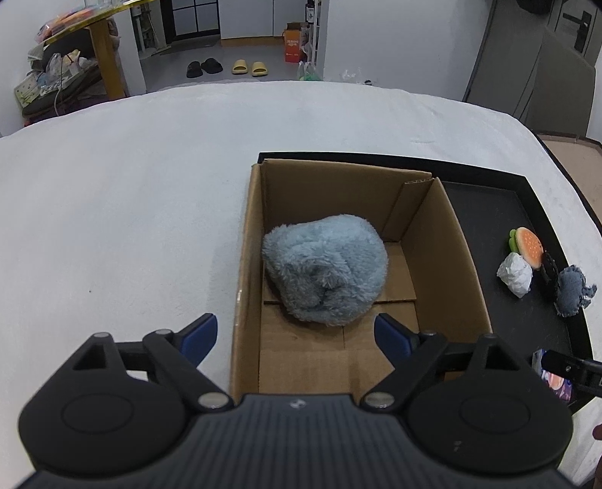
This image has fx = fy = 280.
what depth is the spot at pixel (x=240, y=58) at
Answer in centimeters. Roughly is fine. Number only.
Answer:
181
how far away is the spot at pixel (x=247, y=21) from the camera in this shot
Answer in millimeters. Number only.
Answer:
1876
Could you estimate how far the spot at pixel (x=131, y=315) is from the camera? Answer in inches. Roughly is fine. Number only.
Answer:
9
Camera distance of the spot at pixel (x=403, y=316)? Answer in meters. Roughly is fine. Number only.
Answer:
0.24
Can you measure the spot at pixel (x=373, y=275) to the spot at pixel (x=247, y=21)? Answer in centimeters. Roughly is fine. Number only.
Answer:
263
